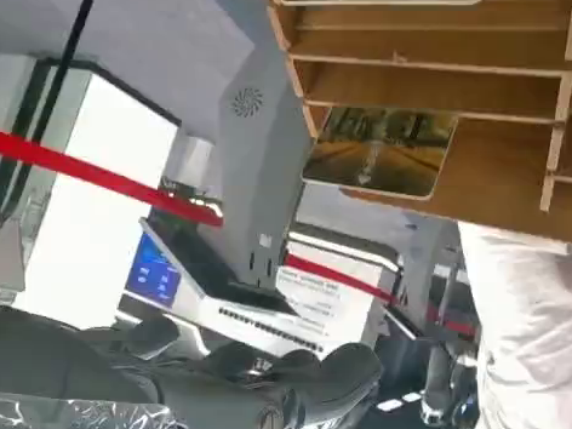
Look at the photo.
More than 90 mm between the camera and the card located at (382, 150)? yes
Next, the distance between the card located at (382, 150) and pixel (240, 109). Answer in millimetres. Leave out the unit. 1257
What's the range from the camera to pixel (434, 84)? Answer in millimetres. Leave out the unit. 188
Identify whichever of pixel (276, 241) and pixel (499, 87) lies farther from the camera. pixel (276, 241)
